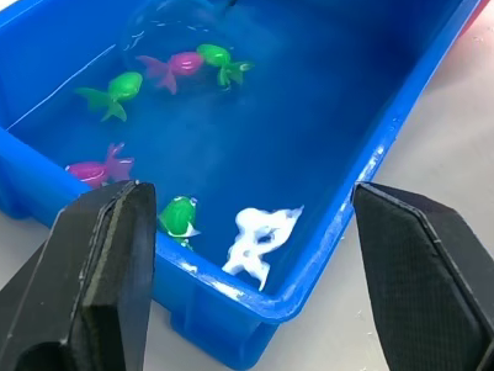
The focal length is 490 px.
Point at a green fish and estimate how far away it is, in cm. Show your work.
Location: (122, 88)
Edges: (109, 84), (121, 120)
Apparent span = √((121 − 109)² + (120 − 84)²) = 38 px
Physical span ≈ 2.1 cm
Depth = focal length × physical span ÷ apparent span = 490 × 2.1 ÷ 38 = 27.1 cm
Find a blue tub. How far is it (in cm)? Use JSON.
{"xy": [216, 148], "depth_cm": 27.2}
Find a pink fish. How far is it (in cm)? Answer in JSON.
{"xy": [185, 63], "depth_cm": 28.9}
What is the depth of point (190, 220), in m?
0.24
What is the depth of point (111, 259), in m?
0.06
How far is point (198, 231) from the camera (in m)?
0.24
